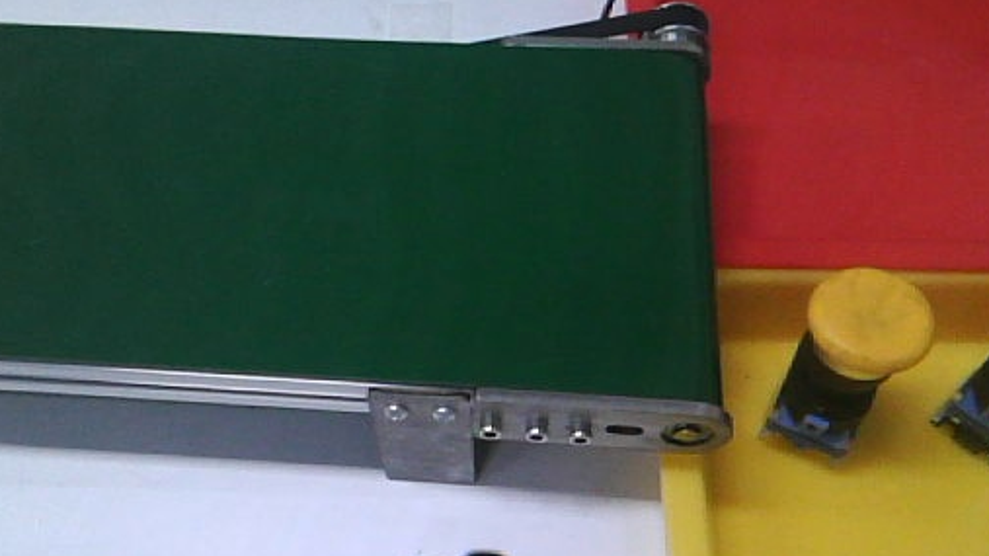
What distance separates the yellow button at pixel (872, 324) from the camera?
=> Its depth is about 11.7 in.
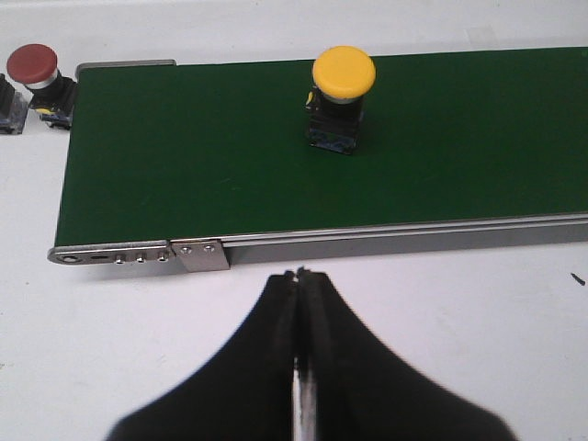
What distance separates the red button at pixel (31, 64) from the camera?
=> Its depth is about 14.0 in.
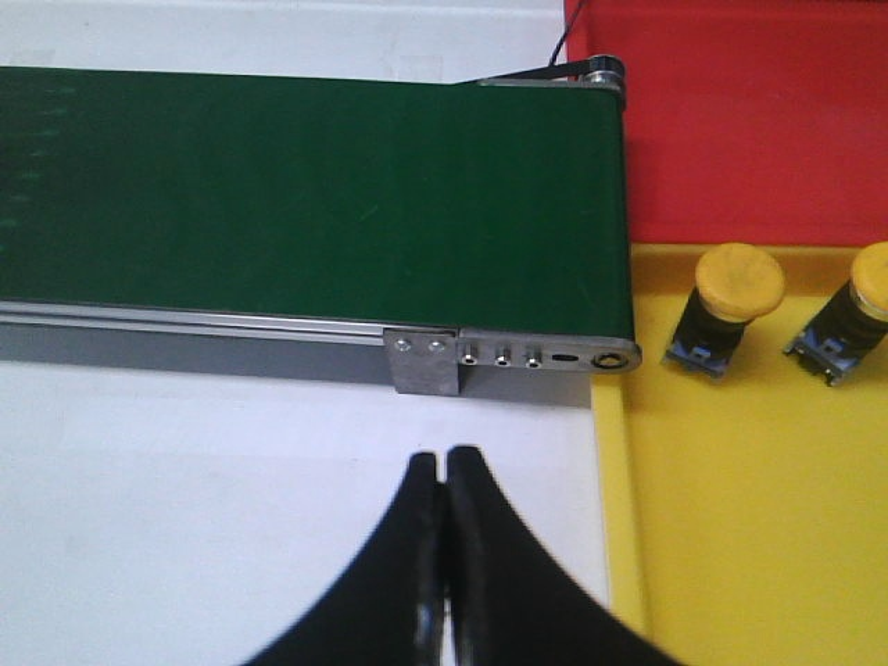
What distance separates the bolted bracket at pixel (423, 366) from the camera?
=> Its depth is about 13.1 in.
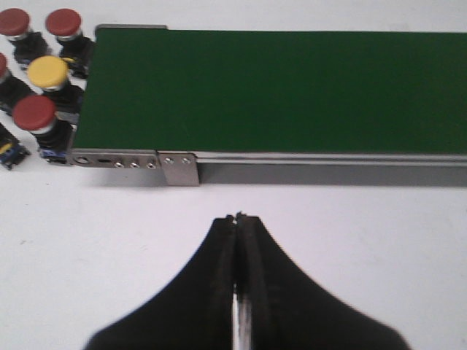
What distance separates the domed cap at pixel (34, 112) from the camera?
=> Its depth is about 13.0 in.
